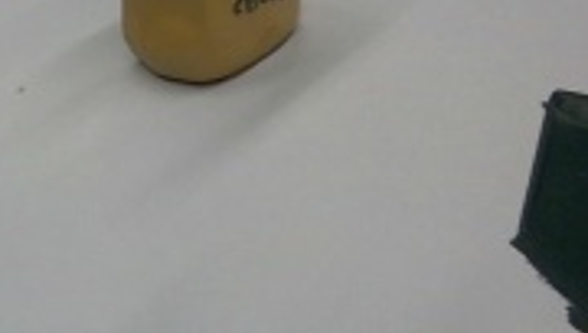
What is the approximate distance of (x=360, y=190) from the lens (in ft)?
0.821

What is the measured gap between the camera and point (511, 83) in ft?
0.966

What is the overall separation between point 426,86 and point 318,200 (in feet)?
0.259

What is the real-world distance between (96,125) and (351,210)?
119 millimetres

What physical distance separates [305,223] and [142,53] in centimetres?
12.2

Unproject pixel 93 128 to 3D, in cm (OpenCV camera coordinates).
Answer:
(-8.6, -1.6, 29.3)

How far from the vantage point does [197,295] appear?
0.713 feet

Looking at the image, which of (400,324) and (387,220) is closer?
(400,324)

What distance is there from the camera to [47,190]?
262 mm

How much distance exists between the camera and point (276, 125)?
0.285 m

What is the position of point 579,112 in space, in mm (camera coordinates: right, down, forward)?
(33, -7, 92)

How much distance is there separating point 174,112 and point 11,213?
82mm

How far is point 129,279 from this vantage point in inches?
8.83

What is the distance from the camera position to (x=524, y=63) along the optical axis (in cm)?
30.5

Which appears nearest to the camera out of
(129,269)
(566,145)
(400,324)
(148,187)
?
(566,145)

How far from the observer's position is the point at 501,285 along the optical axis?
0.216 m

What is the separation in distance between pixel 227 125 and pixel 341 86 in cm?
5.1

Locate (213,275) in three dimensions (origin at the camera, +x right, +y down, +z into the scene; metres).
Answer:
(-0.026, 0.034, 0.223)

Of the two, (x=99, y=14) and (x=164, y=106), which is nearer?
(x=164, y=106)

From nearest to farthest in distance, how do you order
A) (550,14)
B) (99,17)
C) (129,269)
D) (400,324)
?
(400,324) → (129,269) → (550,14) → (99,17)

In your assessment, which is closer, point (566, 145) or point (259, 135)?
point (566, 145)

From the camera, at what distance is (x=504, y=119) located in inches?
10.87

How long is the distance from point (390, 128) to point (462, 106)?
0.030m
